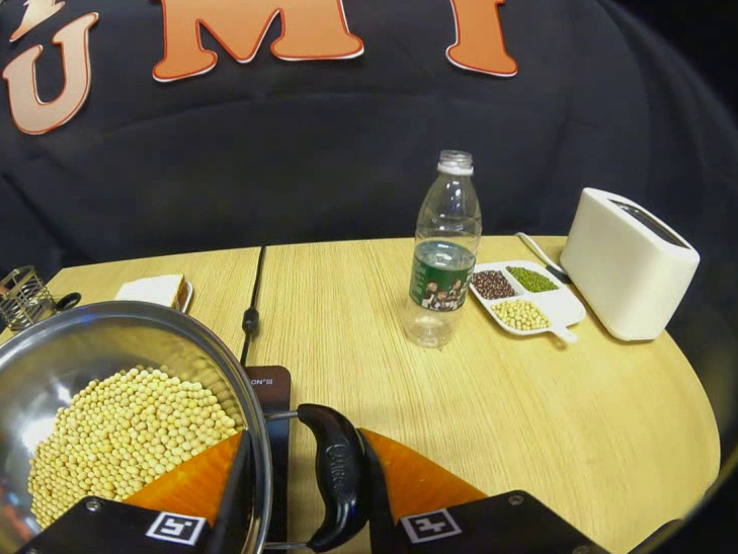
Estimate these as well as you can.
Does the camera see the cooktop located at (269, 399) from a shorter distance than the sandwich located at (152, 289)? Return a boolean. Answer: true
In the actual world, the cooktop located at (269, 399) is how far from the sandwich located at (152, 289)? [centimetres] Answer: I get 24.7 centimetres.
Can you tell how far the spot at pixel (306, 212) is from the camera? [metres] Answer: Looks like 0.593 metres.
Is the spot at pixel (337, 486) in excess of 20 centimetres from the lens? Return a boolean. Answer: false
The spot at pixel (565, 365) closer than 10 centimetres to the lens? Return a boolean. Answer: false
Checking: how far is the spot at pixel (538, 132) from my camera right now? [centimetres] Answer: Somewhere near 56.8 centimetres.
